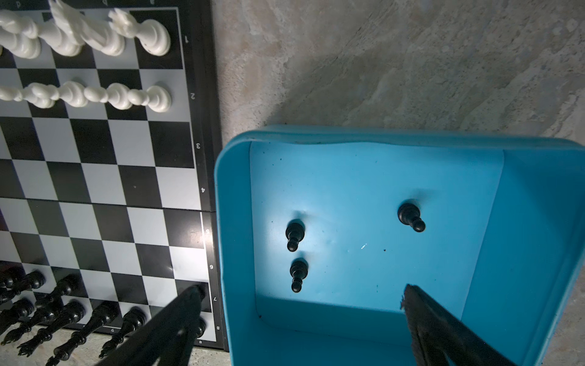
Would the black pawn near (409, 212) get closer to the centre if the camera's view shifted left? no
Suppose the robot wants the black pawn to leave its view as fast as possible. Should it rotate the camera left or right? left
